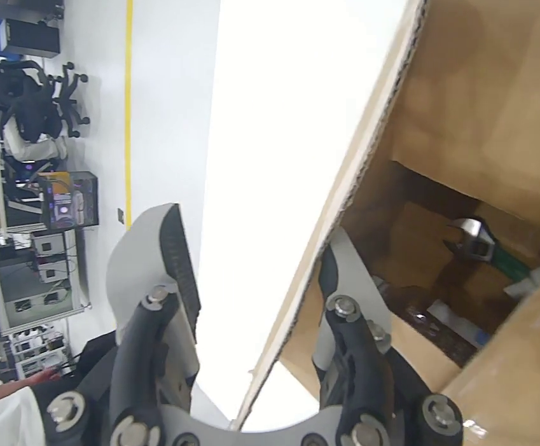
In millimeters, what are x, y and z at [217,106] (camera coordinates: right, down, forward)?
(-90, -199, 521)

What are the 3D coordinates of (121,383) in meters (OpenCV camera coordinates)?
(-0.035, 0.037, 0.067)

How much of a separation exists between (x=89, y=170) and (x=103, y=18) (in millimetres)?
1211

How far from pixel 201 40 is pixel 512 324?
1684mm

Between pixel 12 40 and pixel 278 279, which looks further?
pixel 12 40

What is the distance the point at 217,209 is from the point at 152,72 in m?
1.621

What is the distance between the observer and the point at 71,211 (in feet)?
8.067

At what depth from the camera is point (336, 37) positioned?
37.1cm

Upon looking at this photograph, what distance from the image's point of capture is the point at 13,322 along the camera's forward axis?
2.835 meters

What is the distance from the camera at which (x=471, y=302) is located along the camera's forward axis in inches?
12.24

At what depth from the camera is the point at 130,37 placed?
191.1 centimetres

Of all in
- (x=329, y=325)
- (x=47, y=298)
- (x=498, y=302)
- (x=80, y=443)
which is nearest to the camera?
(x=80, y=443)

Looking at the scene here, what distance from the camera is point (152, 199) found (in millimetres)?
1968

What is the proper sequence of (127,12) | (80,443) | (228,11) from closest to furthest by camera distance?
(80,443)
(228,11)
(127,12)

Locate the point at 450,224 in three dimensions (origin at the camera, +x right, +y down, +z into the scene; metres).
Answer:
(0.181, 0.002, 0.310)

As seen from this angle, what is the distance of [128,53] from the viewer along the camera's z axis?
6.388ft

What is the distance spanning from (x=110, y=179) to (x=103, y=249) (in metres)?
0.695

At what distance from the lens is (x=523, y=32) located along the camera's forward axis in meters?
0.148

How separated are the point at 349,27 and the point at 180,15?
61.78 inches

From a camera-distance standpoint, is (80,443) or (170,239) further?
(170,239)

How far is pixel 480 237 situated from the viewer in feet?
0.962

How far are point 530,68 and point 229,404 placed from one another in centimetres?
71.7

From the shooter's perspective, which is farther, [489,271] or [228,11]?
[228,11]
